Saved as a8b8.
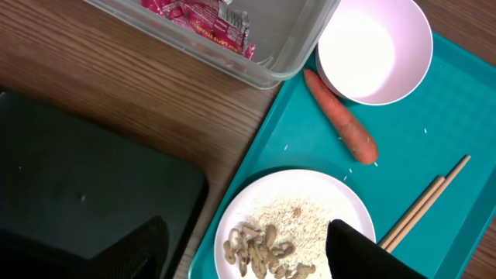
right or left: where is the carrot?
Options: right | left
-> right
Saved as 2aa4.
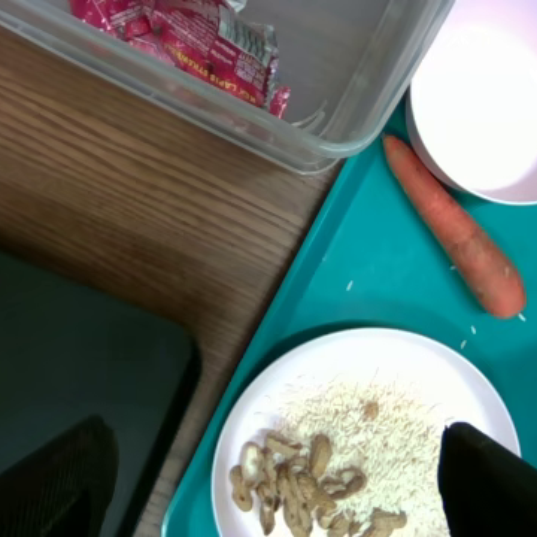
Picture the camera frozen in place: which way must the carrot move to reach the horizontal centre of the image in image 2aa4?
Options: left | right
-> left
